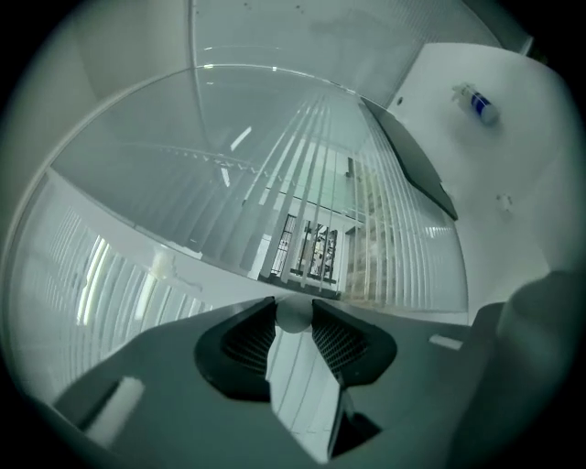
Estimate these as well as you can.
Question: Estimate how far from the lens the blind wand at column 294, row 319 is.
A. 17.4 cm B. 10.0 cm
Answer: B. 10.0 cm

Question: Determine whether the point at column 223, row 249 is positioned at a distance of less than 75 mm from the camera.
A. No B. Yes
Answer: A. No

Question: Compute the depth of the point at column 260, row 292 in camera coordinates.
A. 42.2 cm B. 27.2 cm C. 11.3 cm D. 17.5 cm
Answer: C. 11.3 cm

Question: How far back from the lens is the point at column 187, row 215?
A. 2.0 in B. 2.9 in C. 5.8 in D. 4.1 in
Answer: C. 5.8 in

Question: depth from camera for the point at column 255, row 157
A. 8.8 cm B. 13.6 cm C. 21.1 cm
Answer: C. 21.1 cm

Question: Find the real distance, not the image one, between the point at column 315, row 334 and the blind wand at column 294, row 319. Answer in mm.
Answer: 21 mm.

